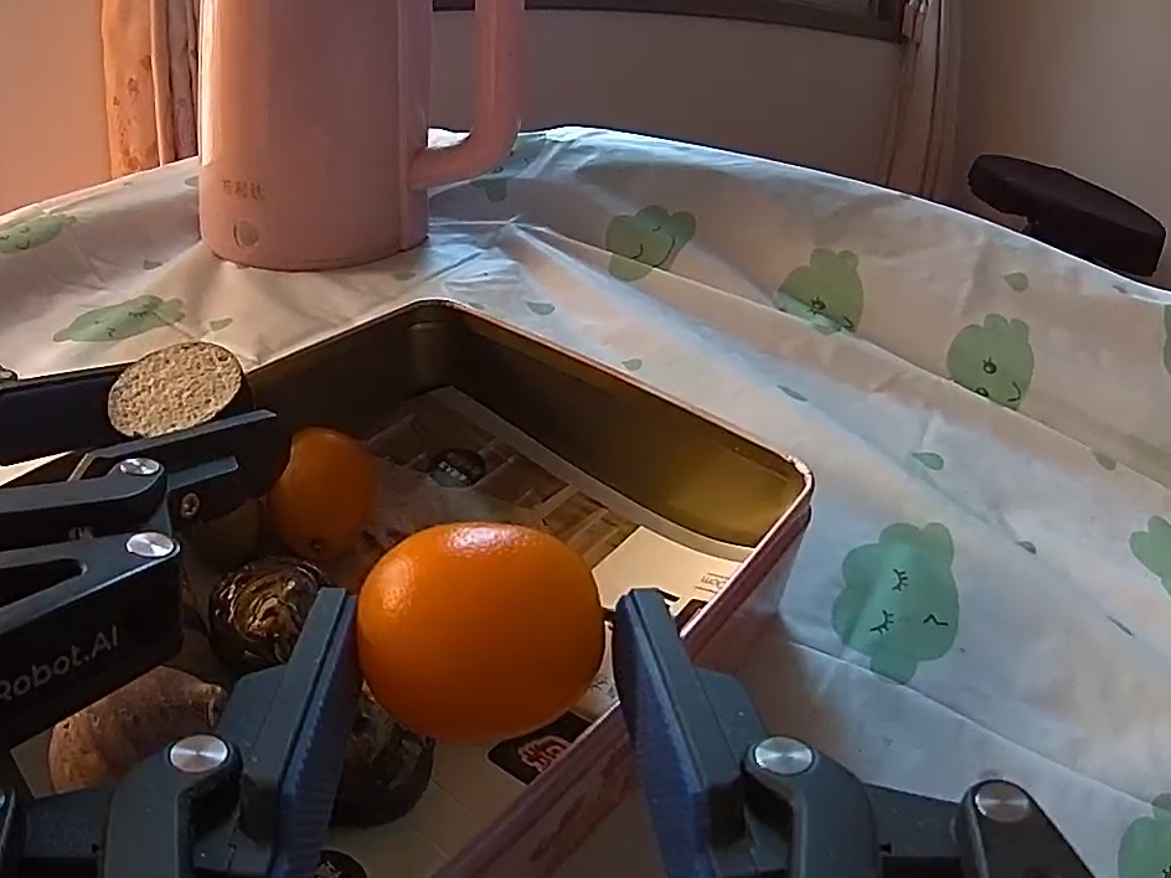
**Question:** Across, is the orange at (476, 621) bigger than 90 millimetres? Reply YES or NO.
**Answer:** NO

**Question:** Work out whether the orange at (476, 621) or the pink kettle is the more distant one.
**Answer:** pink kettle

